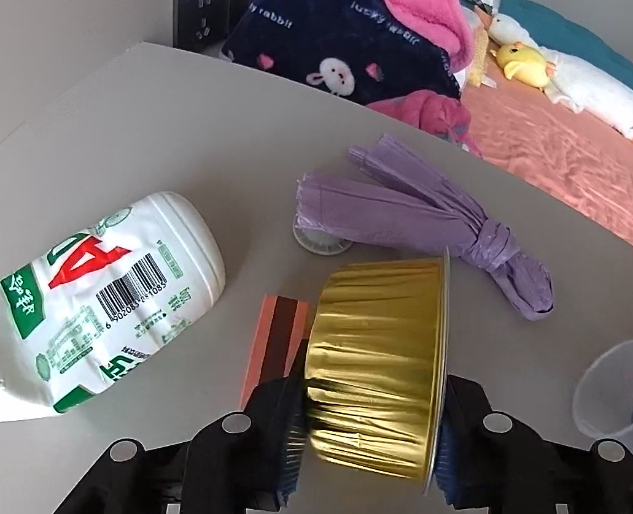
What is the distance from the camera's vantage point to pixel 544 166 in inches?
30.45

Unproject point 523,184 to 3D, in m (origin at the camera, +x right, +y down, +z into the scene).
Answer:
(0.152, -0.055, 0.248)

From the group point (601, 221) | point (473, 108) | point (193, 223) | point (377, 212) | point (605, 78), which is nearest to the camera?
point (193, 223)

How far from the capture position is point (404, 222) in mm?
168

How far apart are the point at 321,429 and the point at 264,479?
3.3 cm

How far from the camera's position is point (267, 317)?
14.2cm

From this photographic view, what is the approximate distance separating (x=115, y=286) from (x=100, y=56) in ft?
0.85

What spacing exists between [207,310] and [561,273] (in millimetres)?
208

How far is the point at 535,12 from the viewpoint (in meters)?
1.21

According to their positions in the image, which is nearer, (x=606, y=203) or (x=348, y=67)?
(x=348, y=67)

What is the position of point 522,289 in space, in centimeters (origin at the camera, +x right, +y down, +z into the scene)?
(10.2, 1.6, 16.8)

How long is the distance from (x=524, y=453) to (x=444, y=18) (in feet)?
1.40

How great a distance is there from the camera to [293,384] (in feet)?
0.31

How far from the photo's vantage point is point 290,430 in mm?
82

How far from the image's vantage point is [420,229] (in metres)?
0.17

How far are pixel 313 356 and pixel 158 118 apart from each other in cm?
20.8

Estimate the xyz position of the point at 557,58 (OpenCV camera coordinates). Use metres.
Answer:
(0.851, -0.750, 1.042)

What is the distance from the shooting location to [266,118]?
0.24 m

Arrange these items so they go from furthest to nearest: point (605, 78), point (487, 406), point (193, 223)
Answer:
point (605, 78)
point (193, 223)
point (487, 406)

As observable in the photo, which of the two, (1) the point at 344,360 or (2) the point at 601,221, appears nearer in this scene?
(1) the point at 344,360

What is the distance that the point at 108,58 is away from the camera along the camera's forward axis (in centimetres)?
26.9

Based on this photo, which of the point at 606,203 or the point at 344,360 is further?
the point at 606,203

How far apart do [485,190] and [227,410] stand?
0.682 ft
